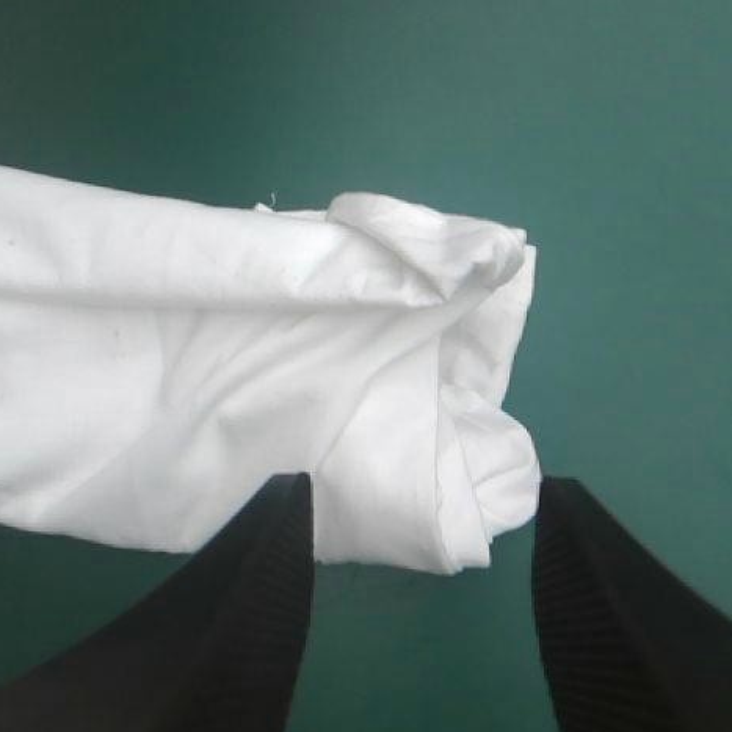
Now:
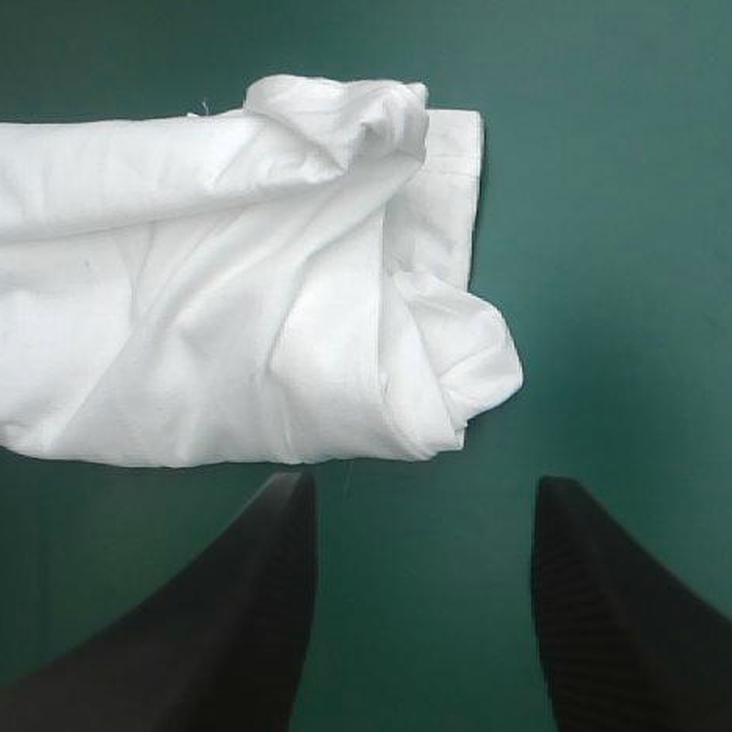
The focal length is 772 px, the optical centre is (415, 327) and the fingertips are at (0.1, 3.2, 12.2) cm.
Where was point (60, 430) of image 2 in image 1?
[56, 502]
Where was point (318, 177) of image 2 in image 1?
[418, 302]
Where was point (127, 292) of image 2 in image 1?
[159, 371]
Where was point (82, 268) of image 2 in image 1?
[110, 340]
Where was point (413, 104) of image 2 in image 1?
[515, 248]
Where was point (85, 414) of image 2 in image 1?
[91, 489]
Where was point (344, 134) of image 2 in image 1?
[454, 268]
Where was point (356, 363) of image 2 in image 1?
[412, 478]
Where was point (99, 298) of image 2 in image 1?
[125, 373]
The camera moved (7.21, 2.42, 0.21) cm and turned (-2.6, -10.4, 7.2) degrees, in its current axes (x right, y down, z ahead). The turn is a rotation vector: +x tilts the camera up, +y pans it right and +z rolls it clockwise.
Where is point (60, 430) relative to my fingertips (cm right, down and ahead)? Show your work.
Same point in image 1: (56, 502)
Lens distortion: small
Without the rotation = (56, 502) rotated by (2.6, 10.4, -7.2) degrees = (237, 488)
Parallax in x = 237 - 60 = 177 px
Pixels from centre = 237 - 415 = -178 px
Depth = (focal length * move right - pixels from centre * move ahead) / parallax = (772 * 7.21 - (-178) * 0.21) / 177 = (5566.12 - (-37.38)) / 177 = 5603.5 / 177 = 31.7 cm
Right of the camera ~ -14.4 cm
Down from the camera ~ 4.2 cm
From the fingertips = (right, down, depth) - fingertips = (-14.4, 4.2, 31.7) - (0.1, 3.2, 12.2) = (-14.5, 1.0, 19.5) cm
Between the fingers? no
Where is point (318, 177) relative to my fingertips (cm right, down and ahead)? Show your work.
Same point in image 1: (418, 302)
Lens distortion: small
Without the rotation = (418, 302) rotated by (2.6, 10.4, -7.2) degrees = (554, 257)
Parallax in x = 554 - 318 = 236 px
Pixels from centre = 554 - 415 = 139 px
Depth = (focal length * move right - pixels from centre * move ahead) / parallax = (772 * 7.21 - 139 * 0.21) / 236 = (5566.12 - 29.19) / 236 = 5536.93 / 236 = 23.5 cm
Right of the camera = (x - centre x) * depth / focal length = (318 - 415) * 23.5 / 772 = -3.0 cm
Down from the camera = (y - centre y) * depth / focal length = (177 - 327) * 23.5 / 772 = -4.6 cm
From the fingertips = (right, down, depth) - fingertips = (-3.0, -4.6, 23.5) - (0.1, 3.2, 12.2) = (-3.1, -7.8, 11.3) cm
Between the fingers? no
